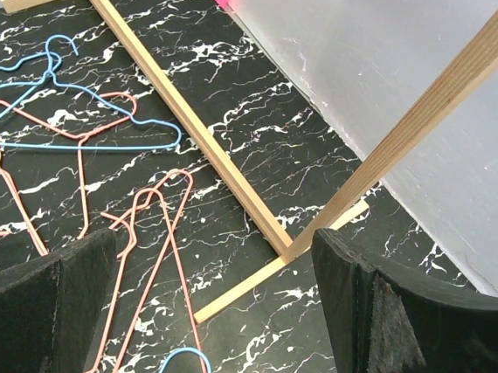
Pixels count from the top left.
> If the gripper pulled the wooden stick at <278, 264> sideways toward itself, which way would the wooden stick at <278, 264> slide, left or right, from the camera's view?
left
> After rotating the photo 90 degrees clockwise, is the blue hook at <198, 353> higher or lower than the wooden stick at <278, 264>?
higher
> If you stood opposite the camera facing the lens, which side is the wooden rack at <486, 52> on, left or right?
left
